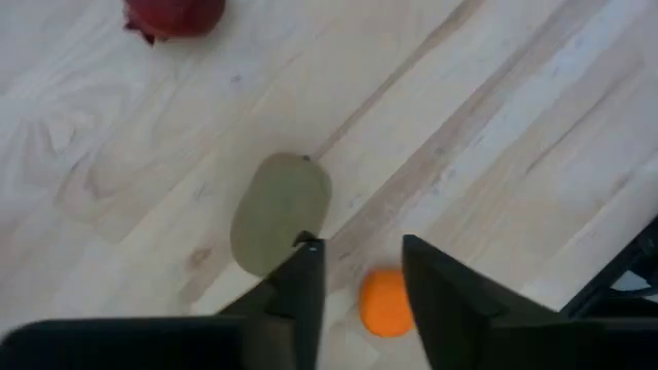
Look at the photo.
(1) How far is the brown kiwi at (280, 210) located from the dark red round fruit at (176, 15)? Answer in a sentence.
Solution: I'd say 10.5 cm.
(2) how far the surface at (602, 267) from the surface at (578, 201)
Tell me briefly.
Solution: 6.3 cm
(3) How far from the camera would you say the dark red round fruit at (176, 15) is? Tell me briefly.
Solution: Close to 14.6 cm.
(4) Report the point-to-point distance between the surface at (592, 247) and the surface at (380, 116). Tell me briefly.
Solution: Around 19.8 cm.
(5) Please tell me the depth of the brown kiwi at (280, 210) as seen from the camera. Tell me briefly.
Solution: 18.7 cm.
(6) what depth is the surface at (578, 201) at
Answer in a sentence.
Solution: I'd say 24.3 cm.
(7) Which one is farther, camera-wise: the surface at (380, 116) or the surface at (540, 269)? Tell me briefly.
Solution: Probably the surface at (540, 269).
